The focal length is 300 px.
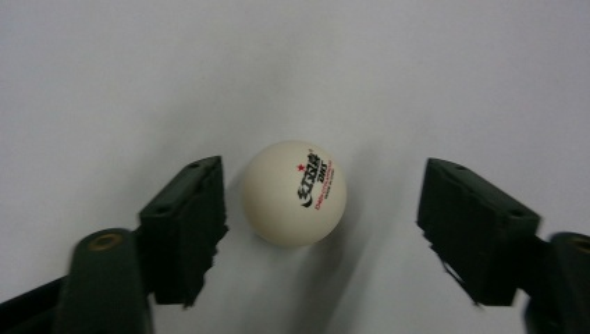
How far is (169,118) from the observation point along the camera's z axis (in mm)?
141

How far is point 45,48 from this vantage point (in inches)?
5.73

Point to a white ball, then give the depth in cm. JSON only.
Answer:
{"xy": [297, 192], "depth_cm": 9.7}

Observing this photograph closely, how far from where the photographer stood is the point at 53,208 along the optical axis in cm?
13.0

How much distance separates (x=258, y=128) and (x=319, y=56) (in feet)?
0.161

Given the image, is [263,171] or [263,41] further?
[263,41]

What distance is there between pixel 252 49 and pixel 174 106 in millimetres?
48

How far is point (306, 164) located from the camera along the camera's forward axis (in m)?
0.100

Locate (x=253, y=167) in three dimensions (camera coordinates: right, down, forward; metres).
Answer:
(-0.014, 0.000, 0.106)

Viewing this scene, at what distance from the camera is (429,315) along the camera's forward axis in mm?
128

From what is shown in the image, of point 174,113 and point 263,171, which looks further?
point 174,113

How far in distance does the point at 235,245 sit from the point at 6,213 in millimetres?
99

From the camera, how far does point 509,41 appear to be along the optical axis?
16.0 centimetres

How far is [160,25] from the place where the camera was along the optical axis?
0.497ft

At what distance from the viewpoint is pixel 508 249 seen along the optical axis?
6.6 centimetres

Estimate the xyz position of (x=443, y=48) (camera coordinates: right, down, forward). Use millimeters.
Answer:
(77, -62, 157)

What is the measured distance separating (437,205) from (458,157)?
0.068m

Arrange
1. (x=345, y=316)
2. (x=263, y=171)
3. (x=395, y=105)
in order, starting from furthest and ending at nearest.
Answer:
(x=395, y=105)
(x=345, y=316)
(x=263, y=171)
